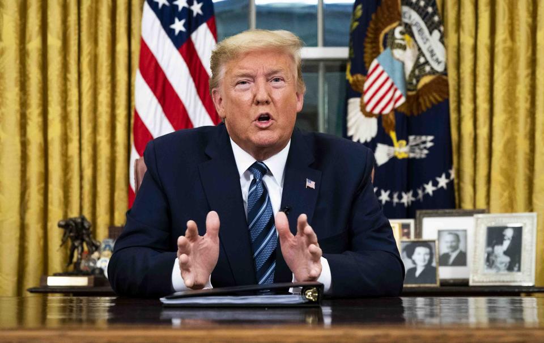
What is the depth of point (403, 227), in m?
3.742
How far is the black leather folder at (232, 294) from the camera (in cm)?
131.0
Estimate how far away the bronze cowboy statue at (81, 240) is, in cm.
366.8
